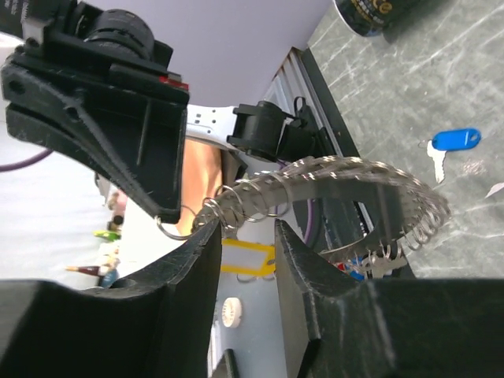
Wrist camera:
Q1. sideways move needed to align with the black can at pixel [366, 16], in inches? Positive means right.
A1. 5.8

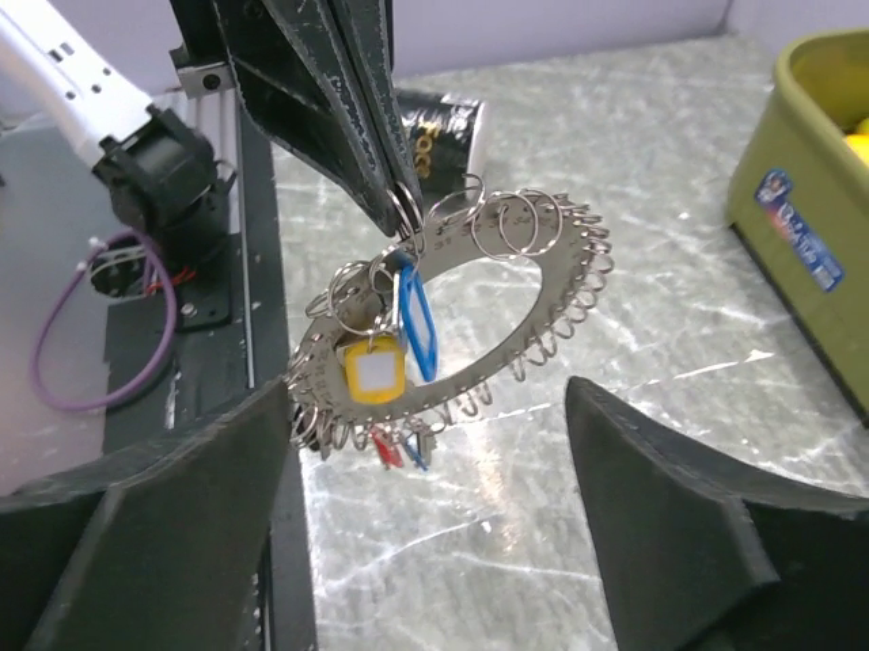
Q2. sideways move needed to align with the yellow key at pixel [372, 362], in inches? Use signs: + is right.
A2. -0.8

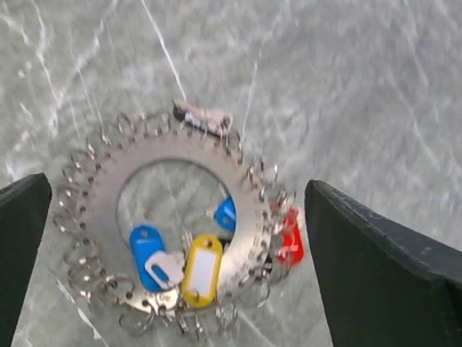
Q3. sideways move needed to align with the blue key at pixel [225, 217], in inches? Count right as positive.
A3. 1.1

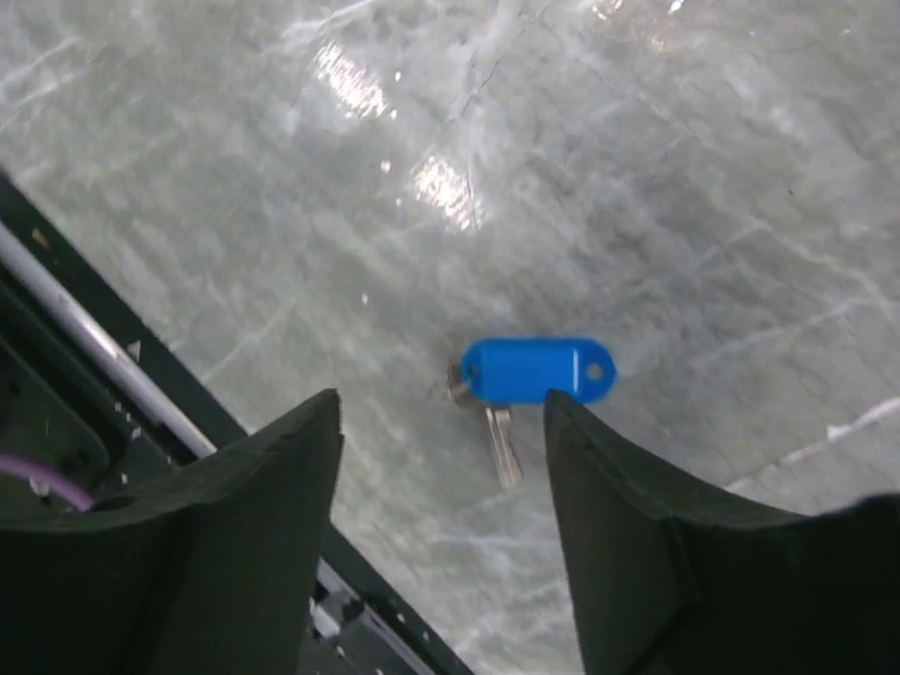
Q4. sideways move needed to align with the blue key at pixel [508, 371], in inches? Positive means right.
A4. 0.8

